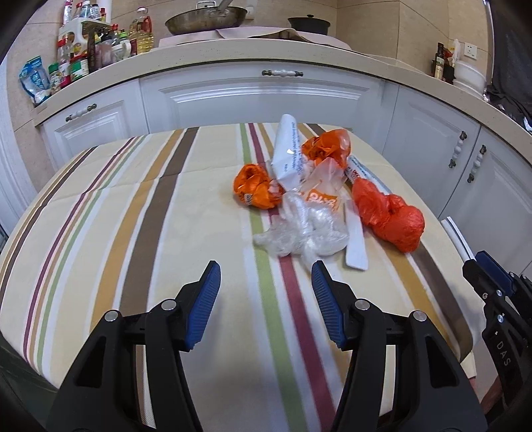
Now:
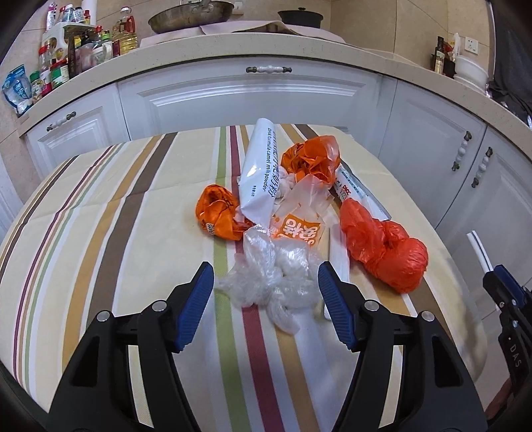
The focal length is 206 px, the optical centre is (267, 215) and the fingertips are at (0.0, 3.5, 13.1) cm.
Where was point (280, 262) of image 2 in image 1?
[312, 218]
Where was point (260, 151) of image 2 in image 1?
[287, 139]
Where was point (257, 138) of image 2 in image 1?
[283, 129]
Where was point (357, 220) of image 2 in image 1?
[367, 190]
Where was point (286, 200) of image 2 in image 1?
[308, 180]
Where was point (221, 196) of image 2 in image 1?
[257, 173]
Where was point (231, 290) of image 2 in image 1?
[270, 243]
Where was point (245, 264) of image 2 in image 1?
[283, 220]
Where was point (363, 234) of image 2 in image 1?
[372, 202]
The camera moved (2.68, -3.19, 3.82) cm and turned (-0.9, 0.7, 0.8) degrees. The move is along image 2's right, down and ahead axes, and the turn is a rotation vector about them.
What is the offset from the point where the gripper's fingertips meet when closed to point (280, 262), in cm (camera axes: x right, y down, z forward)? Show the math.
Same point in image 1: (312, 218)
Lens distortion: small
Without the rotation = (312, 218) rotated by (0.9, -0.7, -0.8) degrees = (309, 214)
Disparity in y = 214 - 262 = -48 px
Pixels from centre = 214 - 215 = -1 px
Depth = (focal length * move down - pixels from centre * move ahead) / disparity = (206 * (-3.19) - (-1) * 3.82) / (-48) = (-657.14 - (-3.82)) / (-48) = -653.32 / (-48) = 13.6 cm
Right of the camera = (x - centre x) * depth / focal length = (280 - 267) * 13.6 / 206 = 0.9 cm
Down from the camera = (y - centre y) * depth / focal length = (262 - 215) * 13.6 / 206 = 3.1 cm
From the fingertips = (right, down, depth) - fingertips = (0.9, 3.1, 13.6) - (0.0, 3.5, 13.1) = (0.9, -0.4, 0.5) cm
Between the fingers? maybe
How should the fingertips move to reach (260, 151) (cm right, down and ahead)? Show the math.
Same point in image 1: (287, 139)
Lens distortion: too large to triangulate
Depth by eye: about 19.5 cm
Right of the camera: about -0.6 cm
Down from the camera: about -6.3 cm
From the fingertips = (right, down, depth) - fingertips = (-0.6, -6.3, 19.5) - (0.0, 3.5, 13.1) = (-0.6, -9.8, 6.4) cm
Between the fingers? no
